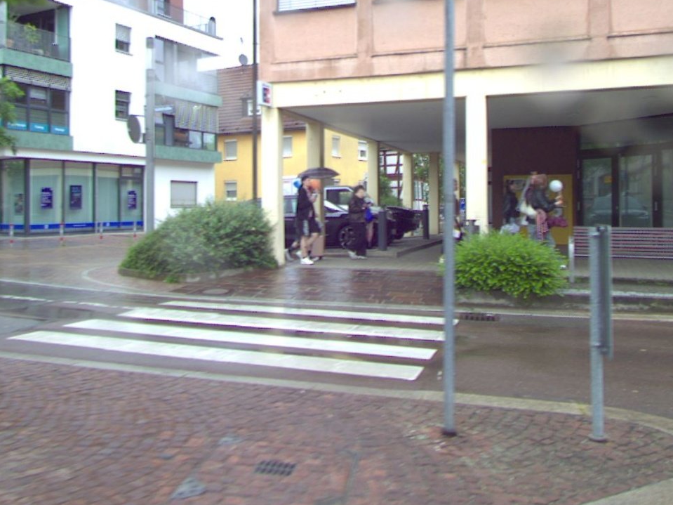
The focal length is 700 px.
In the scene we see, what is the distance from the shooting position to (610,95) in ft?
43.3

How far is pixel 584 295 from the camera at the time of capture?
32.7ft

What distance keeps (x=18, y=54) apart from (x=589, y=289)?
22765 millimetres

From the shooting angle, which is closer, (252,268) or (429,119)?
(252,268)

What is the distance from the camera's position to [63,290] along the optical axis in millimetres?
11339

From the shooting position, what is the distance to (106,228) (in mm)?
30233

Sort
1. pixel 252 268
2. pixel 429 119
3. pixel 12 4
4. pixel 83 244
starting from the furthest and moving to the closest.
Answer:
1. pixel 83 244
2. pixel 429 119
3. pixel 252 268
4. pixel 12 4

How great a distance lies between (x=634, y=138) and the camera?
19282 millimetres

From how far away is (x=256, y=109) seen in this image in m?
13.7

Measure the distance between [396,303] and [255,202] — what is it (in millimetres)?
4392

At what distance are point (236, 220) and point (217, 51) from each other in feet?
85.0

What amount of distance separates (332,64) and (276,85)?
1.21 metres

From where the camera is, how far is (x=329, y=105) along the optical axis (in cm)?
1396

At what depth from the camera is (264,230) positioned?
13238mm

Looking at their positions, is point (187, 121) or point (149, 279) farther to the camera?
point (187, 121)

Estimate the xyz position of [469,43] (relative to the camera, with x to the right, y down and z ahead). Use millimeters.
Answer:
(2322, -3540, 12257)

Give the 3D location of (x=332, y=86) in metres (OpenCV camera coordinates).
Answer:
(-0.10, -3.05, 13.11)

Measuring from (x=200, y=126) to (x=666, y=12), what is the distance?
27.1 meters

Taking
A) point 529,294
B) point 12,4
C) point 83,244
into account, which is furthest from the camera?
point 83,244

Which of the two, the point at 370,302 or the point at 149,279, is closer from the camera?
the point at 370,302

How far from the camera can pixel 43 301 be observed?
32.1 ft

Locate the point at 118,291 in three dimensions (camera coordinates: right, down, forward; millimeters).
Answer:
(-3567, 628, 11187)

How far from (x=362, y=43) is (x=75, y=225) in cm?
1971
